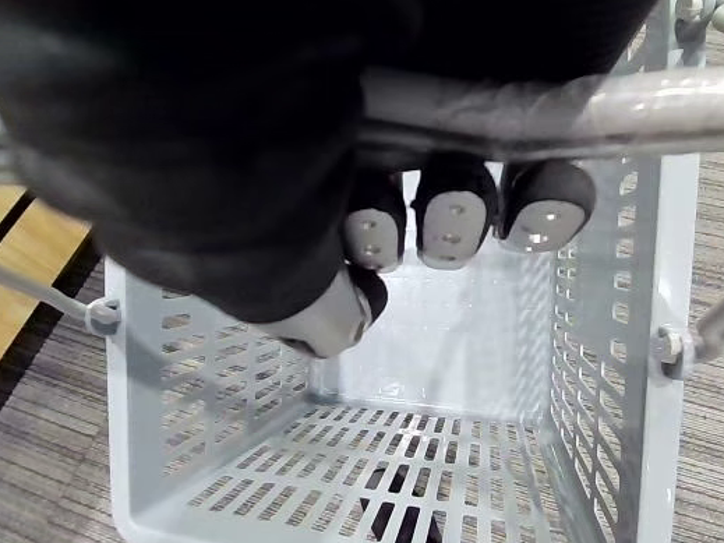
> At what distance from the camera does the point at column 622, row 306 appear (mm)? No need to be exact. Answer in JSON.
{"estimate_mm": 187}
> What depth would a depth sensor at the camera report for the point at column 173, row 443 (mm)? No need to be exact. Answer in JSON.
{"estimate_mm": 249}
> Tell me which of the point at column 320, row 451 and the point at column 172, row 267 is more distant from the lens. Answer in JSON.
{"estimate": "point at column 320, row 451"}
> which is deeper the point at column 70, row 472 or the point at column 265, row 291
Answer in JSON.
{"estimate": "point at column 70, row 472"}
> Find the depth of the point at column 225, row 277. Answer in mm. No need to be exact. Answer in JSON.
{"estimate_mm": 69}
> Based on this photo, what's the distance between the point at column 70, row 472 and the point at column 173, row 443 (mm)? No need to be exact. Answer in JSON.
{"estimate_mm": 574}
> For the log: distance between the point at column 622, row 306 and the point at column 320, row 451 (mm)? No need to be exact. Answer in JSON.
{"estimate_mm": 223}
